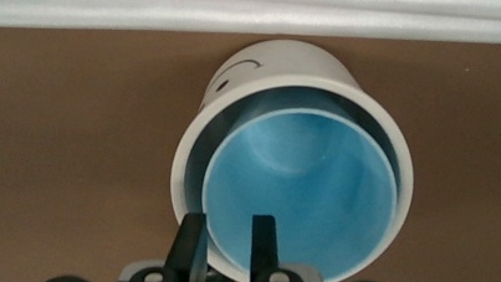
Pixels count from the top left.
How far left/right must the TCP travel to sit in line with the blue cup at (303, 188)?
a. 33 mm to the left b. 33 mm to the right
b.

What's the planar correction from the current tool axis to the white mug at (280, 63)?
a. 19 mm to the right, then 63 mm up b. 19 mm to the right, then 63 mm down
a.

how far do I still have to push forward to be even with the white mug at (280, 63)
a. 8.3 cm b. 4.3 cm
b.

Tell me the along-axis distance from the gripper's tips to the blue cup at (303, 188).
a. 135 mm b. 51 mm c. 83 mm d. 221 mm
c.

